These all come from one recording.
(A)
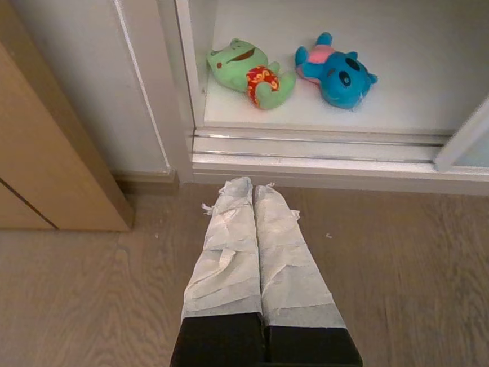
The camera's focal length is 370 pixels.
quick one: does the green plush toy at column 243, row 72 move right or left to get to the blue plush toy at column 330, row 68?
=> right
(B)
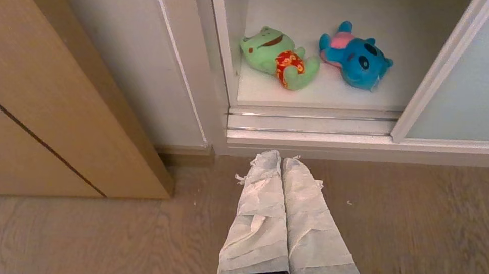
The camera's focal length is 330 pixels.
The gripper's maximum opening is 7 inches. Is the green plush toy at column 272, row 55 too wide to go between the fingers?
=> no
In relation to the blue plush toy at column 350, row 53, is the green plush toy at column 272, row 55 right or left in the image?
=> left
